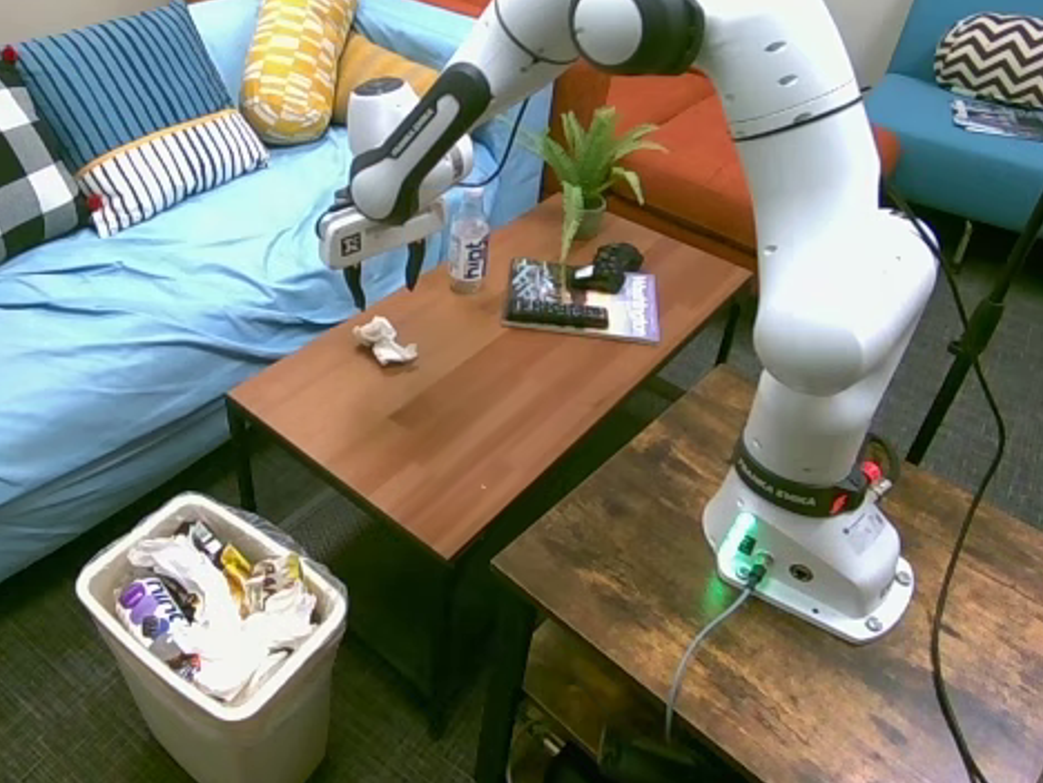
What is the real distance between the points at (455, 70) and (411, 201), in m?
0.18
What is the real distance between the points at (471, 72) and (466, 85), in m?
0.01
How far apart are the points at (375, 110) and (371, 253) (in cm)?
22.6
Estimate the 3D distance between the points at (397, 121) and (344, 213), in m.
0.16
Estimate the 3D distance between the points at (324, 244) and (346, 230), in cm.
3.6
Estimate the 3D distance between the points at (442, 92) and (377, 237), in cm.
34.4
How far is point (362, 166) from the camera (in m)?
1.06
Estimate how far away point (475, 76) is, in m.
0.94
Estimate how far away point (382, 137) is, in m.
1.15
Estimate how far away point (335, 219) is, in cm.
122.4
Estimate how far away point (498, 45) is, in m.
0.92
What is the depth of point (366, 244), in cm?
125.8
